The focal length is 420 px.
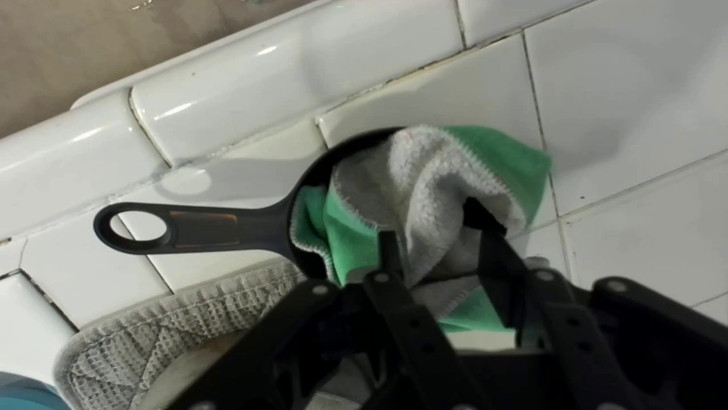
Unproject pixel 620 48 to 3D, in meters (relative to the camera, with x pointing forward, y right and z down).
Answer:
(0.216, 0.131, -0.082)

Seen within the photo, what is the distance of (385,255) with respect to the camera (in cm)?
14.4

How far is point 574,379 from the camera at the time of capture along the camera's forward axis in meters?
0.077

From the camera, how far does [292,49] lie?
0.193 meters

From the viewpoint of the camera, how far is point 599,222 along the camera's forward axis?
256 millimetres

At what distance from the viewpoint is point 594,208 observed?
0.824 feet

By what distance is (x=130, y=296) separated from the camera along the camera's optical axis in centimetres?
23.0

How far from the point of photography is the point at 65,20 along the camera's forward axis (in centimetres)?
98.3

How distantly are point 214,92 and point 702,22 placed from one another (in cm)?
24.9

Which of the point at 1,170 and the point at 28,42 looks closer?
the point at 1,170

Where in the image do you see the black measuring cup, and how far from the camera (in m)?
(261, 229), 0.196 m

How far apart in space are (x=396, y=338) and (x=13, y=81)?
130.4 cm

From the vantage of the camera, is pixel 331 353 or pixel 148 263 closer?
pixel 331 353

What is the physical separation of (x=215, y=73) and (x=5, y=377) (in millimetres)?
224

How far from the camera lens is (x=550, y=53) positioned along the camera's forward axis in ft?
0.694

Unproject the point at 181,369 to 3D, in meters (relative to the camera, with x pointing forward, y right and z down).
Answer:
(0.220, -0.098, 0.085)

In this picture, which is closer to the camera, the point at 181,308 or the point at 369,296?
the point at 369,296

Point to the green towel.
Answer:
(501, 159)
